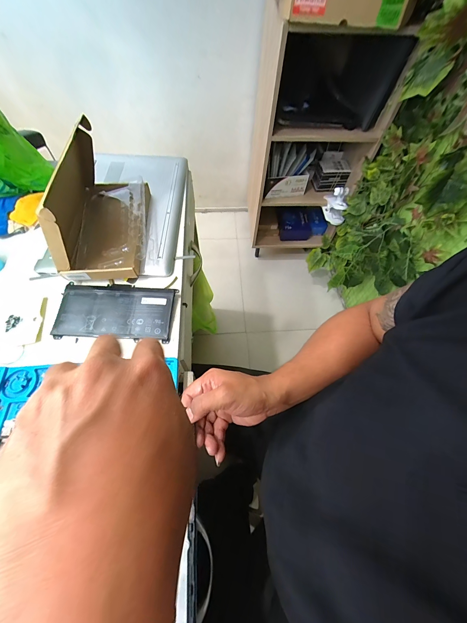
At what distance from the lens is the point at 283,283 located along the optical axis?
135.7 cm

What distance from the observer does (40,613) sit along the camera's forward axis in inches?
2.64

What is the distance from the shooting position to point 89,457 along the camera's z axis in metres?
0.094

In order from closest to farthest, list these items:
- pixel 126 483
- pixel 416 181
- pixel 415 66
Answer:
pixel 126 483 < pixel 415 66 < pixel 416 181

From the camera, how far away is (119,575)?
0.250ft

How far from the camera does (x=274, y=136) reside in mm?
869

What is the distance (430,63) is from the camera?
23.18 inches

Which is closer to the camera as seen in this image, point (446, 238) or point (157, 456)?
point (157, 456)

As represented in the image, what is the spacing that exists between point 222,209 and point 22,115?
3.596ft

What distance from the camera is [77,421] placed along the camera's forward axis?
0.103 m

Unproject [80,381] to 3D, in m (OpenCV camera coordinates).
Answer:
(-0.069, 0.032, 0.117)

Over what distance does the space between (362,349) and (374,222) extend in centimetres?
70.8

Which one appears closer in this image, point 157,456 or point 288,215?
point 157,456

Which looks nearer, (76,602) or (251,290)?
(76,602)

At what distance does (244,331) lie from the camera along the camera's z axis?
1208 mm

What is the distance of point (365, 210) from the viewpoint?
0.923m

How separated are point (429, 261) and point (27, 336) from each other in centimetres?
91.3

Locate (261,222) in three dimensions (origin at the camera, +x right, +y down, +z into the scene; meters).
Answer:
(0.138, -0.444, 1.285)

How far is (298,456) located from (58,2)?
165.5 cm

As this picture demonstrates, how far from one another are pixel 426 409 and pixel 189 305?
43.7 cm

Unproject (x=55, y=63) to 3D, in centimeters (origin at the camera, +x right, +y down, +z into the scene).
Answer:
(-77.6, -107.8, 111.5)

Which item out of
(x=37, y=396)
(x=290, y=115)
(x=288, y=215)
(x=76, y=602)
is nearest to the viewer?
(x=76, y=602)

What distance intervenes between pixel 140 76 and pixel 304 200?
939mm
